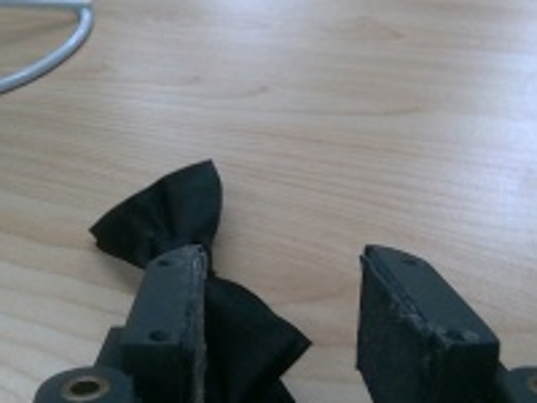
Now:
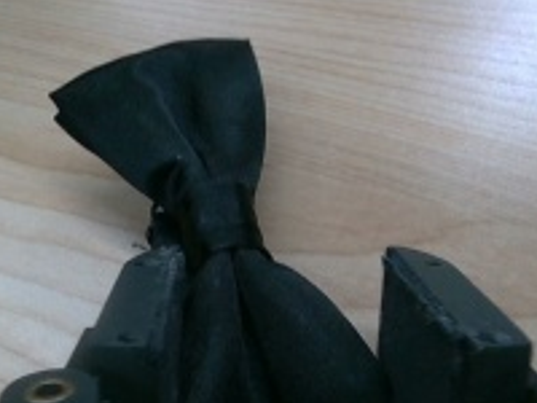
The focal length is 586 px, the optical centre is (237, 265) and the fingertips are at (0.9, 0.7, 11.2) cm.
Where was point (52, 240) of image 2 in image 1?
[55, 295]
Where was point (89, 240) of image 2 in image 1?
[82, 295]
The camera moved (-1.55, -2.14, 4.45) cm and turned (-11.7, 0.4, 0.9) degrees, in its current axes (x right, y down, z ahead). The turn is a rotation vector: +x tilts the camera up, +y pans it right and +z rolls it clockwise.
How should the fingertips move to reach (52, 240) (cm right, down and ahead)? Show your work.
Same point in image 1: (55, 295)
Lens distortion: small
Corrected for the turn = (55, 295) rotated by (11.7, -0.4, -0.9) degrees = (48, 177)
Shift in y = 177 - 240 = -63 px
Pixels from centre = 177 - 265 = -88 px
Depth = (focal length * move down - pixels from centre * move ahead) / shift = (586 * (-2.14) - (-88) * 4.45) / (-63) = (-1254.04 - (-391.6)) / (-63) = -862.44 / (-63) = 13.7 cm
Right of the camera = (x - centre x) * depth / focal length = (52 - 237) * 13.7 / 586 = -4.3 cm
Down from the camera = (y - centre y) * depth / focal length = (240 - 265) * 13.7 / 586 = -0.6 cm
From the fingertips = (right, down, depth) - fingertips = (-4.3, -0.6, 13.7) - (0.9, 0.7, 11.2) = (-5.2, -1.3, 2.5) cm
Would the fingertips close on that exact spot? no
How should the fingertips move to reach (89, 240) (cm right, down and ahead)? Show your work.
Same point in image 1: (82, 295)
Lens distortion: small
Corrected for the turn = (82, 295) rotated by (11.7, -0.4, -0.9) degrees = (76, 177)
Shift in y = 177 - 240 = -63 px
Pixels from centre = 177 - 265 = -88 px
Depth = (focal length * move down - pixels from centre * move ahead) / shift = (586 * (-2.14) - (-88) * 4.45) / (-63) = (-1254.04 - (-391.6)) / (-63) = -862.44 / (-63) = 13.7 cm
Right of the camera = (x - centre x) * depth / focal length = (89 - 237) * 13.7 / 586 = -3.5 cm
Down from the camera = (y - centre y) * depth / focal length = (240 - 265) * 13.7 / 586 = -0.6 cm
From the fingertips = (right, down, depth) - fingertips = (-3.5, -0.6, 13.7) - (0.9, 0.7, 11.2) = (-4.4, -1.3, 2.5) cm
Would the fingertips close on that exact spot? no
